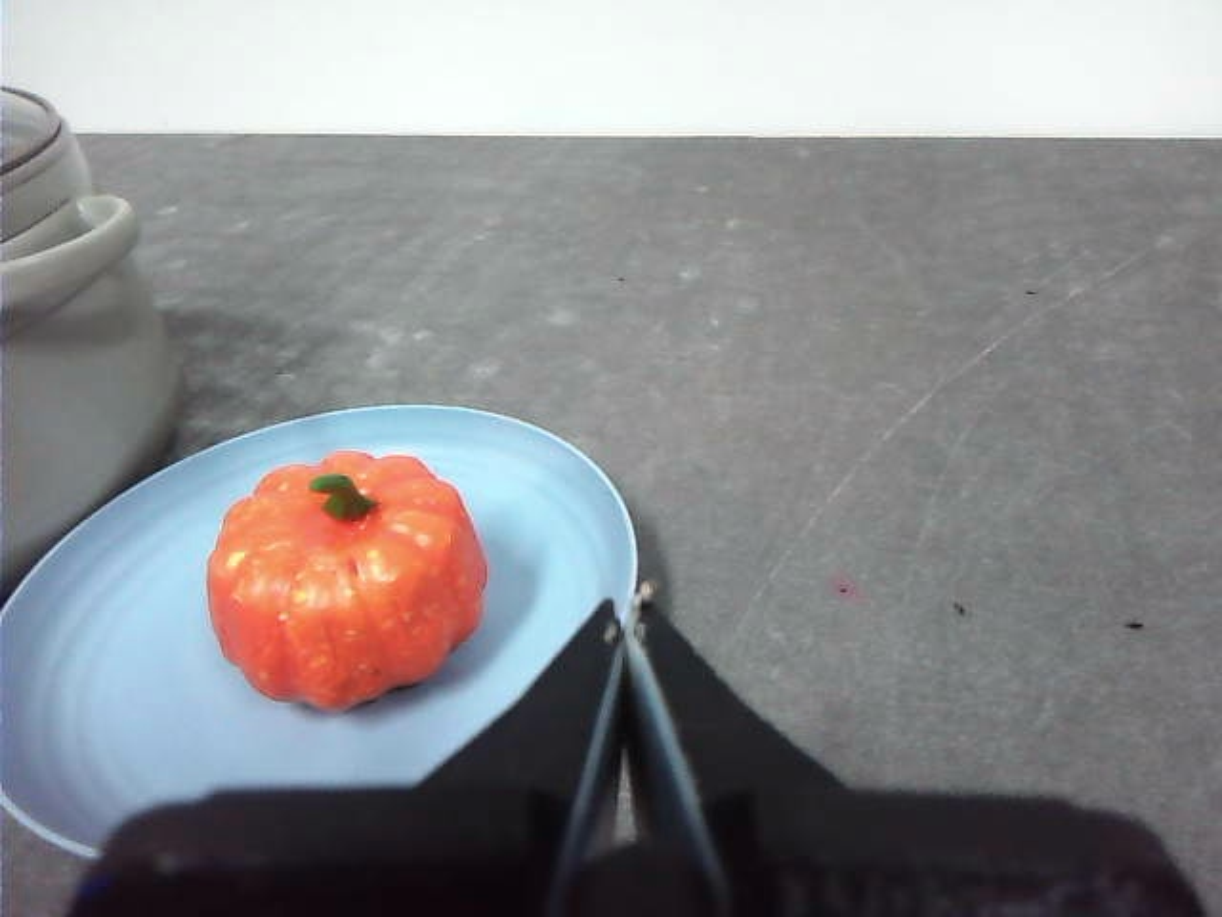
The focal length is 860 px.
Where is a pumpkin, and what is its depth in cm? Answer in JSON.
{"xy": [350, 568], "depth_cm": 23.6}
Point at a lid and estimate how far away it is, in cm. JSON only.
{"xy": [31, 123], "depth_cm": 32.5}
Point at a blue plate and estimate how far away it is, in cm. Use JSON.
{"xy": [128, 715], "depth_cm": 26.4}
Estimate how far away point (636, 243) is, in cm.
55.1
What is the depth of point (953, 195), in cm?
58.6
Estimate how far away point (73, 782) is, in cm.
24.2
